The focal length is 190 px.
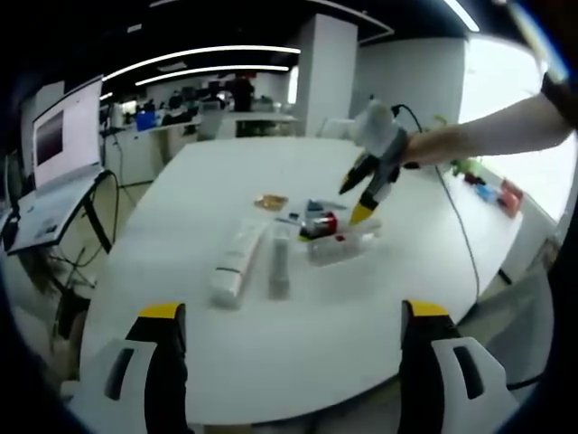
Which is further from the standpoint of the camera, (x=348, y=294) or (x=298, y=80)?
(x=298, y=80)

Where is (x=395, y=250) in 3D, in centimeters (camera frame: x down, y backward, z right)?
(6.8, -34.6, 20.3)

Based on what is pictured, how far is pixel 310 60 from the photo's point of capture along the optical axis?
2.17 metres

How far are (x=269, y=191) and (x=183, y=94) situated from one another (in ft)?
17.40

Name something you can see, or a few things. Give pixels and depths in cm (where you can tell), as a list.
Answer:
- laptop (58, 145)
- round white table (362, 306): 24.4 cm
- cable (464, 235)

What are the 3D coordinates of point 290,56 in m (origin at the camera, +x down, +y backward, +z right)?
(-4.553, -4.089, -0.101)

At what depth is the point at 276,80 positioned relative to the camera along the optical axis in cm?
436.6

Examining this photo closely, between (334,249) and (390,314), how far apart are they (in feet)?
0.46

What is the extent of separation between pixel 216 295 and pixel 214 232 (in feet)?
0.51

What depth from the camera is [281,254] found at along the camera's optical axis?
282mm

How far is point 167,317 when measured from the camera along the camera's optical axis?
7.2cm

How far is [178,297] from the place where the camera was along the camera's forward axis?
0.23 meters

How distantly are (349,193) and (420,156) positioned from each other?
30.2 centimetres

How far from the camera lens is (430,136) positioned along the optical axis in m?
0.21

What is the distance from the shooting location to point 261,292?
256 millimetres

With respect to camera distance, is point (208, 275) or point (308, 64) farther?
point (308, 64)

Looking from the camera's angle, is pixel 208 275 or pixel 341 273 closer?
pixel 208 275

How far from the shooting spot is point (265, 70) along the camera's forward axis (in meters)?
4.17
